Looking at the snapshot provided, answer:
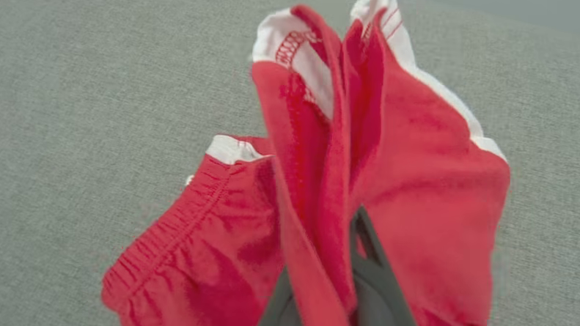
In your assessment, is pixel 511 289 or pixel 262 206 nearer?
pixel 262 206

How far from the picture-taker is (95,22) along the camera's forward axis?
31.4 centimetres

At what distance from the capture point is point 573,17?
0.511m

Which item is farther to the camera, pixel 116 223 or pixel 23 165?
pixel 23 165

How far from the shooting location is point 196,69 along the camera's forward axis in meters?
0.278

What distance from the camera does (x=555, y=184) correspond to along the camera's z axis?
0.694 feet

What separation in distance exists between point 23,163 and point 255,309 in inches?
8.20

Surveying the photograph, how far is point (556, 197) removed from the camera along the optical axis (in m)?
0.208

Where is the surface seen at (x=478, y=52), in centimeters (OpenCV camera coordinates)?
(14.5, -8.5, 27.0)

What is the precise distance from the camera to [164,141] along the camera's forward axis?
0.821 feet

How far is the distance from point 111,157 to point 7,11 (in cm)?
20.0

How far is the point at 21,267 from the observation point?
22.5 cm

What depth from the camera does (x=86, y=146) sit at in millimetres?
256

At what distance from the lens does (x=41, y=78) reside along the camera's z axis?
289 millimetres

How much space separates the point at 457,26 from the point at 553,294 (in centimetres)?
21.2

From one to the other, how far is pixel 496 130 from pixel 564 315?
11.8cm

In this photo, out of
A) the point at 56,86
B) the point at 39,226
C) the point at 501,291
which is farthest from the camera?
the point at 56,86

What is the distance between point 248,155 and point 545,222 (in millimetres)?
178

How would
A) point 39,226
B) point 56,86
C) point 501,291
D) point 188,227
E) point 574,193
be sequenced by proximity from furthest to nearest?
point 56,86 > point 39,226 > point 574,193 > point 501,291 > point 188,227

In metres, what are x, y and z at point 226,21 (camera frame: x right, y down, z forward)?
(-0.050, -0.113, 0.302)

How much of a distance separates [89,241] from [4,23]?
0.754 ft

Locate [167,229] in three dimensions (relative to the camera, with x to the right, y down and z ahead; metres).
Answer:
(-0.052, 0.029, 0.158)

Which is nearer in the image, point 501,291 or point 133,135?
point 501,291
